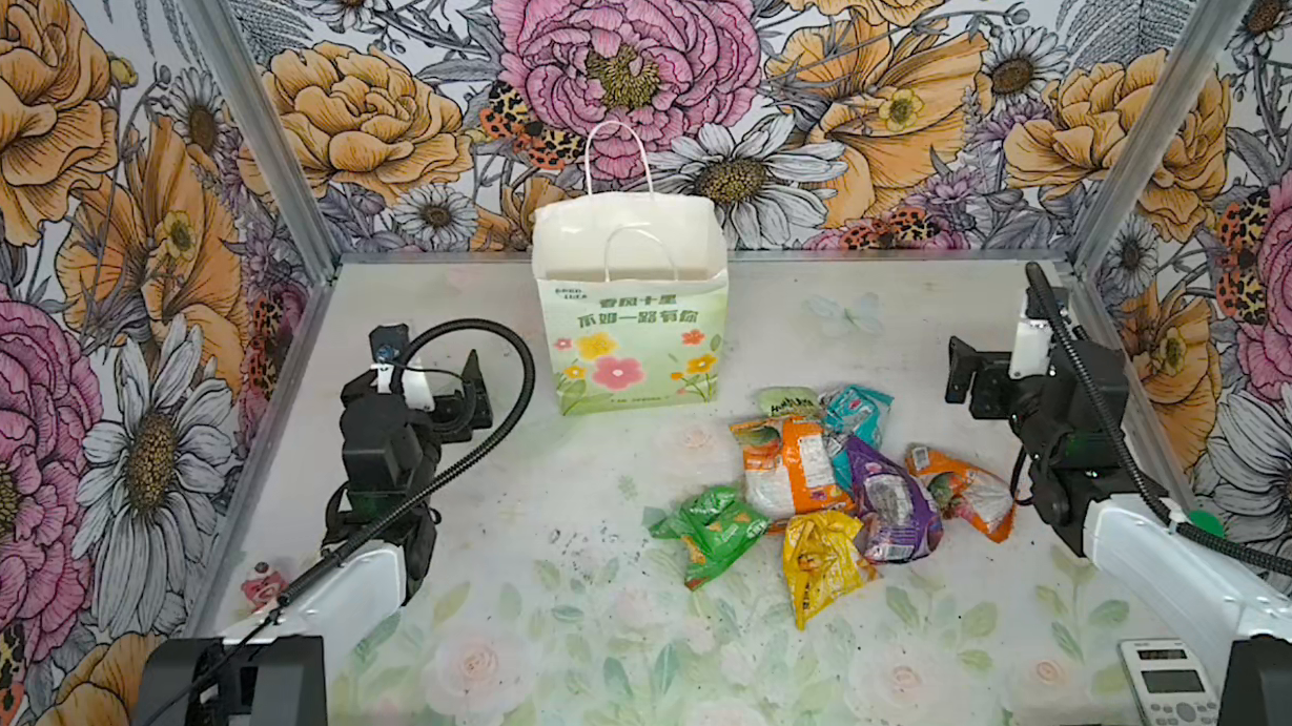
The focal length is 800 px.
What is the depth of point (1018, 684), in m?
0.838
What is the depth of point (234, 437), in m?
1.033
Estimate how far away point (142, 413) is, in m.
0.849
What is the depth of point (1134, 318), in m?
1.163
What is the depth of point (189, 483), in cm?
93.4
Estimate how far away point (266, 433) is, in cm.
109.5
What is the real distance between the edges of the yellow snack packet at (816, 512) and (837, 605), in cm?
9.9
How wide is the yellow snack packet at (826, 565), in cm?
8.9
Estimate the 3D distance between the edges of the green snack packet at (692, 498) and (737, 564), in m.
0.091
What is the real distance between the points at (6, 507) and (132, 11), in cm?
51.3
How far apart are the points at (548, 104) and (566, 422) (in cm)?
42.6
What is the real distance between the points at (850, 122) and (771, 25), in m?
0.184
